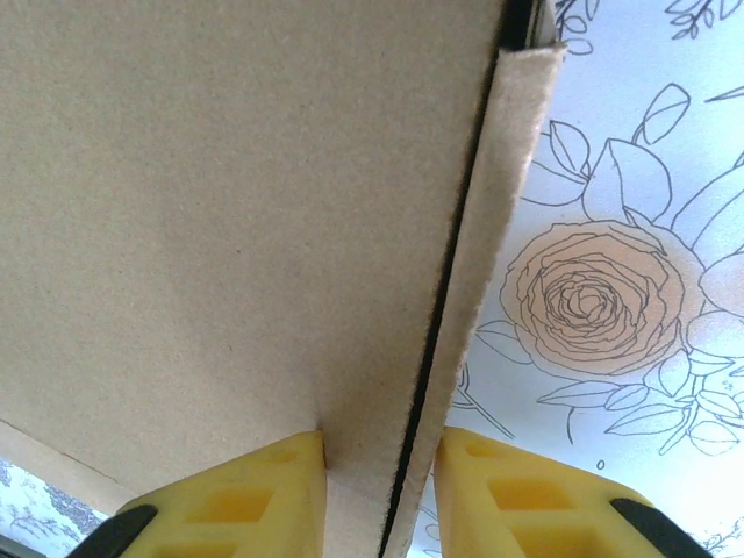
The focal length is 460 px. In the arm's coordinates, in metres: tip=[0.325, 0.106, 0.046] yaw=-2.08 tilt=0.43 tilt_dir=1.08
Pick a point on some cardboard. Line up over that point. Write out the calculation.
Cardboard: pixel (234, 174)
Where the gripper would land: (386, 441)
Offset right in the picture: about -0.029 m
Offset up in the picture: about 0.055 m
Picture right, in the arm's axes = (cos(yaw), sin(yaw)) = (cos(-2.08), sin(-2.08)) = (-0.487, -0.873)
Picture up, in the arm's axes = (-sin(yaw), cos(yaw)) = (0.873, -0.487)
Move = offset right * picture right + offset up * picture up = -0.029 * (-0.487, -0.873) + 0.055 * (0.873, -0.487) = (0.062, -0.001) m
Target = tip + move = (0.325, 0.106) + (0.062, -0.001) = (0.387, 0.105) m
Distance to move = sqrt(0.062^2 + (-0.001)^2) = 0.062 m
Lined up already (within 0.02 m)? 0.062 >= 0.02, so no
